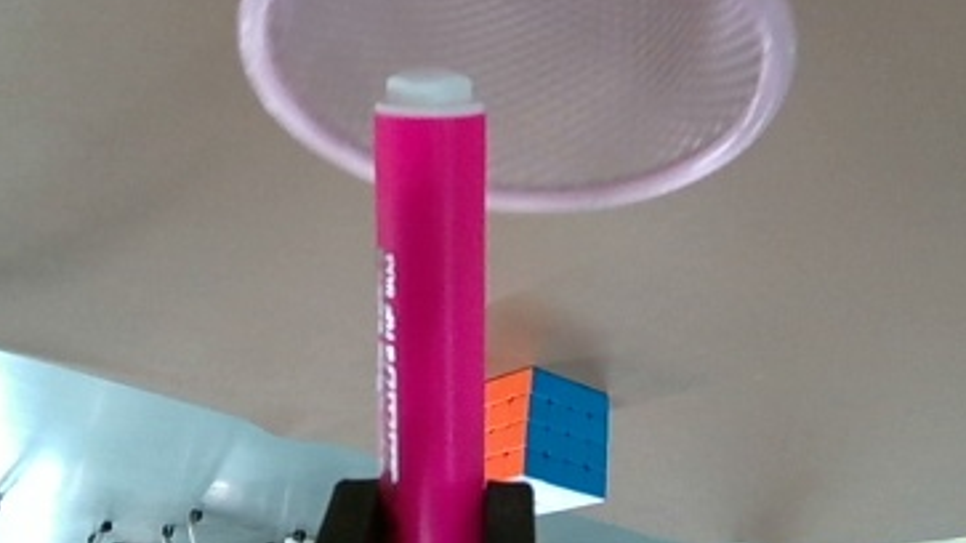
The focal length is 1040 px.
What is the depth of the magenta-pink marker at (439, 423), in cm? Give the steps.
Real span ≈ 1.4 cm
Opposite edges: (381, 423), (483, 423)
Span in pixels = 483 − 381 = 102 px
Distance = focal length × real span ÷ span in pixels = 1040 × 1.4 ÷ 102 = 14.3 cm
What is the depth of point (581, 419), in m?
0.564
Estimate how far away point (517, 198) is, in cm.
20.2
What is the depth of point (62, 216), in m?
0.437
